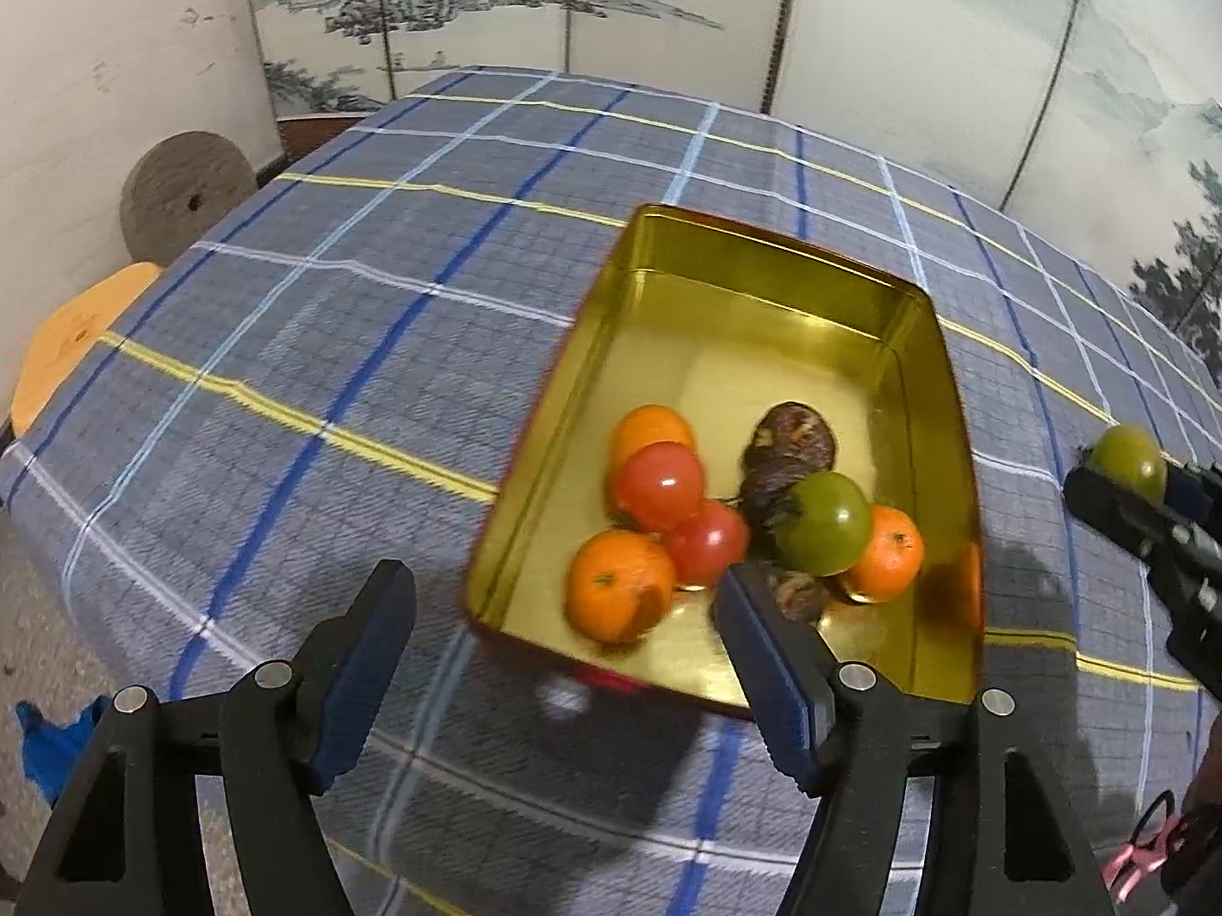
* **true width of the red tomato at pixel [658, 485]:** 28 mm
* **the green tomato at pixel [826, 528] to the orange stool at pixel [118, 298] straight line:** 856 mm
